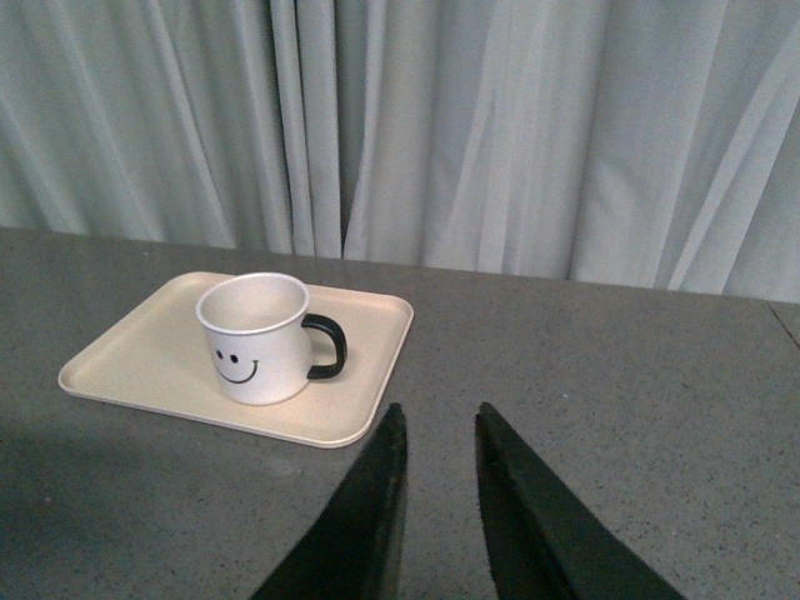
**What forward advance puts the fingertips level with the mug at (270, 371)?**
about 25.7 centimeters

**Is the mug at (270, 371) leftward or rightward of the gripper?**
left

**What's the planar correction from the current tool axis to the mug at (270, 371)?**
11.8 centimeters left, 18.7 centimeters down

